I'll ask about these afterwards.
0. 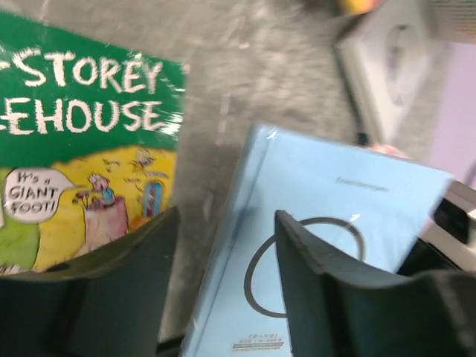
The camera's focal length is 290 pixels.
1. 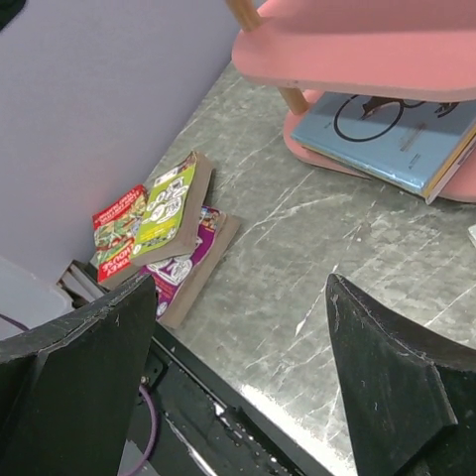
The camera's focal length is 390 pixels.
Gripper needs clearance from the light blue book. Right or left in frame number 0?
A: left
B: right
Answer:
A
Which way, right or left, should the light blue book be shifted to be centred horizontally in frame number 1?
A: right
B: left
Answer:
B
